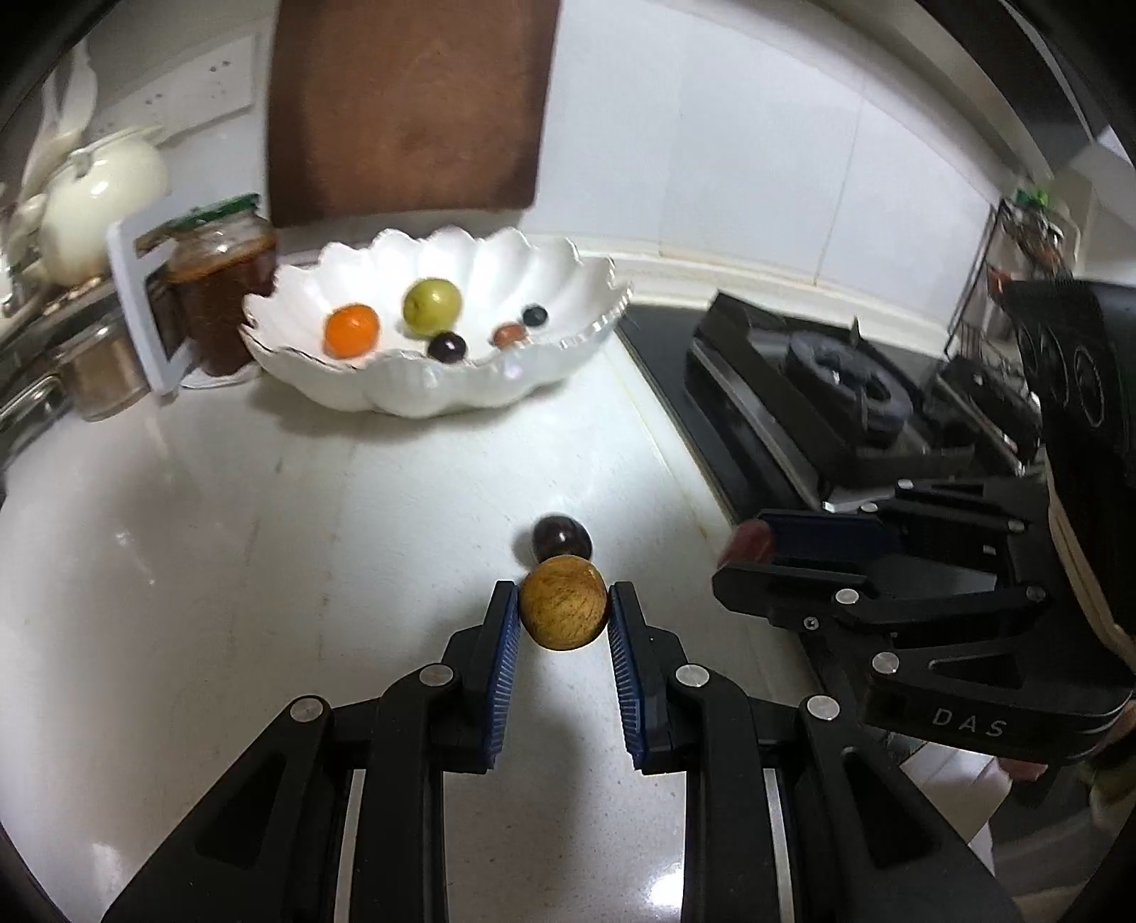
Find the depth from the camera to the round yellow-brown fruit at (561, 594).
~4.3 inches
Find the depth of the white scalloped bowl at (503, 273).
~15.2 inches
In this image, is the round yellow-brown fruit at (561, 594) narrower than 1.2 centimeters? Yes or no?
no
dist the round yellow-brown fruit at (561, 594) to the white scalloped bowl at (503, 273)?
~14.3 inches
